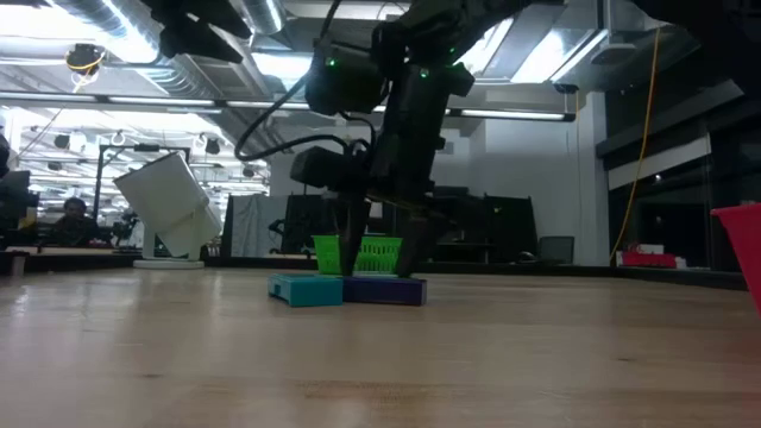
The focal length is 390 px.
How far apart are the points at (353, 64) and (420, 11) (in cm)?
7.4
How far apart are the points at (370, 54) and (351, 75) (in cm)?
3.0
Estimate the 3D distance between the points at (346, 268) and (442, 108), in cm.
17.1
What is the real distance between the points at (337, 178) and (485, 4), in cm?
21.8
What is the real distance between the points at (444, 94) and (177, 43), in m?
0.369
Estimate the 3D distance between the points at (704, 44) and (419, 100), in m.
0.310
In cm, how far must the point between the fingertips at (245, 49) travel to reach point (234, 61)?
2.9
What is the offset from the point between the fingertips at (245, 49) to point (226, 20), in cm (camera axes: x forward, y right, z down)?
-4.6, -0.6, -1.3
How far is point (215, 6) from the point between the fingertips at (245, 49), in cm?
6.0
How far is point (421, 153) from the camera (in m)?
0.347
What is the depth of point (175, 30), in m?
0.487
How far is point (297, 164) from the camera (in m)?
0.331
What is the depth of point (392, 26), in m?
0.344
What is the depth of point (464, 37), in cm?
36.6
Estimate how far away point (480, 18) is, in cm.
35.4
